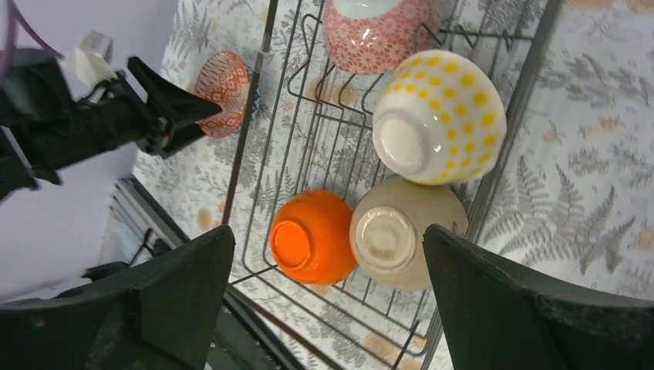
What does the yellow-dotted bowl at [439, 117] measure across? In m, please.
about 0.099 m
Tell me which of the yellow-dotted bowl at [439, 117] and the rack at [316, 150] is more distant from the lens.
the rack
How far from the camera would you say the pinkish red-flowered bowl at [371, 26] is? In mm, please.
about 282 mm
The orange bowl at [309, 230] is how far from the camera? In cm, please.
about 35.3 cm
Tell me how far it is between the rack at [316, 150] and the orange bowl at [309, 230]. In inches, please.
about 5.1 in
